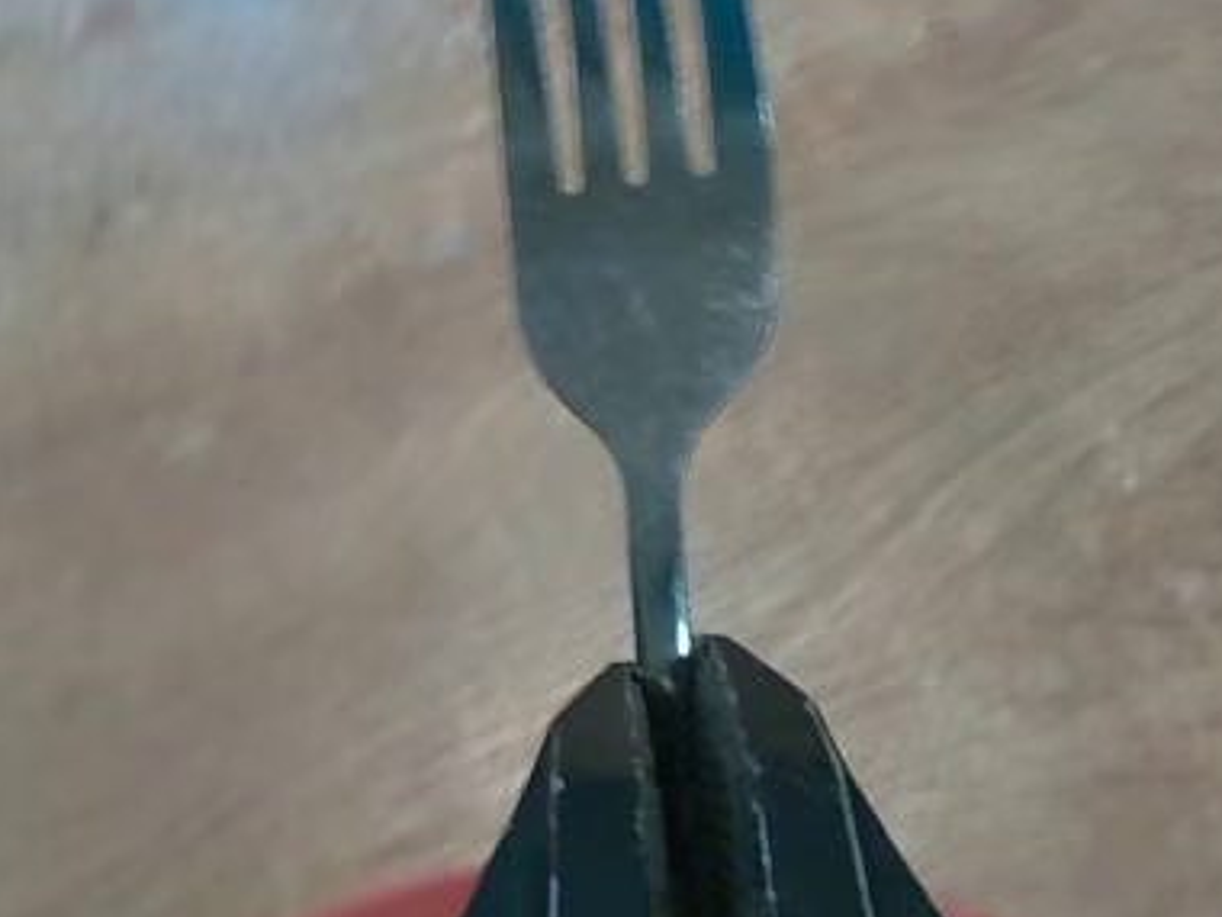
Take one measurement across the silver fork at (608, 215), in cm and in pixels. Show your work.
Actual size ≈ 2.3 cm
Opposite edges: (509, 224), (768, 201)
Size in pixels = sqrt((768 - 509)^2 + (224 - 201)^2) = 260 px
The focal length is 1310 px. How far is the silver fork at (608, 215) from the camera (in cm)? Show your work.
Depth = focal length * actual size / size in pixels = 1310 * 2.3 / 260 = 11.6 cm
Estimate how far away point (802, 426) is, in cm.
23.0
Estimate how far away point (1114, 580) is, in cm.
20.9
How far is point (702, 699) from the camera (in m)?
0.094
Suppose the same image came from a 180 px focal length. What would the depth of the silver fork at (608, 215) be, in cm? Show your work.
Depth = focal length * actual size / size in pixels = 180 * 2.3 / 260 = 1.6 cm
